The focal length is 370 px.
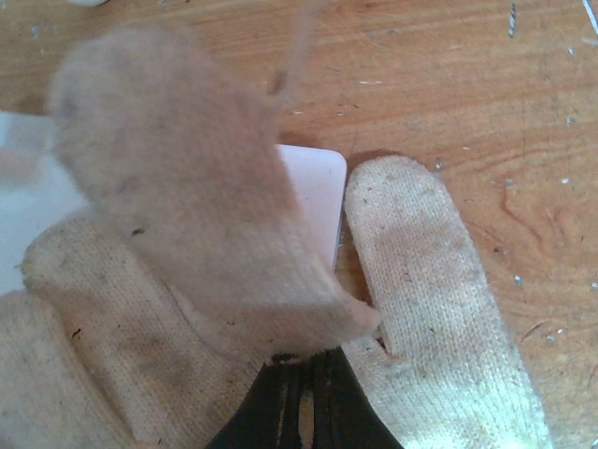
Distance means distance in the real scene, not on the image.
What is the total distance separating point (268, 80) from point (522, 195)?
0.091 meters

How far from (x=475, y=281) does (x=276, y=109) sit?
3.22 inches

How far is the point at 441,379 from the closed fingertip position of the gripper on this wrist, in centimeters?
3.6

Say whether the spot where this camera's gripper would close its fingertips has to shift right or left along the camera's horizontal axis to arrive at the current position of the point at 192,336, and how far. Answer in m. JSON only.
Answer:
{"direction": "left", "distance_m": 0.033}

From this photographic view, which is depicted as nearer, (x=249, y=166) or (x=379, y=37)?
(x=249, y=166)

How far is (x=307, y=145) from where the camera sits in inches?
4.75

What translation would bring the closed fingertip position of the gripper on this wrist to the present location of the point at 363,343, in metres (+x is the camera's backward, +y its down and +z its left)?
(0.000, -0.003, -0.015)

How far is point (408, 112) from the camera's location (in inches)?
4.69

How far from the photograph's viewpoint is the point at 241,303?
9.5 centimetres

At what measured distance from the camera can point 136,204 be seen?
0.334ft

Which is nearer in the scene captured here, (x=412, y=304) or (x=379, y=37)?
(x=412, y=304)

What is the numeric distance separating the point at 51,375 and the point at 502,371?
4.72 inches

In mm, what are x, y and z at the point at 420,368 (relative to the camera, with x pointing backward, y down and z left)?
(-97, 37, -31)

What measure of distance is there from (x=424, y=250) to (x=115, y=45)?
5.02 inches

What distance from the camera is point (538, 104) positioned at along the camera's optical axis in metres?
0.116

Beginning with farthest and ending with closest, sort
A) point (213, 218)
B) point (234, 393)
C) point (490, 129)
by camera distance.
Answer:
point (490, 129) → point (213, 218) → point (234, 393)

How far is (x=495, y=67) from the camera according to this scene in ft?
0.388

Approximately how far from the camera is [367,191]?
0.111m

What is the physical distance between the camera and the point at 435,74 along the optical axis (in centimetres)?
12.0

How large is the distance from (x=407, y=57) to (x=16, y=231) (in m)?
0.142

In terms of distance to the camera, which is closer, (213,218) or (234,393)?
(234,393)

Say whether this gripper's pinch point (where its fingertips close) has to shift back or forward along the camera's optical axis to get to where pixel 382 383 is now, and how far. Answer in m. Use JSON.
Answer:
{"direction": "back", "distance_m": 0.025}

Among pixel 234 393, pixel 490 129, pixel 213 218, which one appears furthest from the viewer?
pixel 490 129

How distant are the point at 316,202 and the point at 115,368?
0.073 m

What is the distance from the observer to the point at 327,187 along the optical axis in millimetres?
106

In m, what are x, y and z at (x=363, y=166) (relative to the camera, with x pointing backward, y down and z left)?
(-0.114, -0.019, -0.018)

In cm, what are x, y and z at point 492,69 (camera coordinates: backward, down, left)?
(-11.8, -5.2, -6.2)
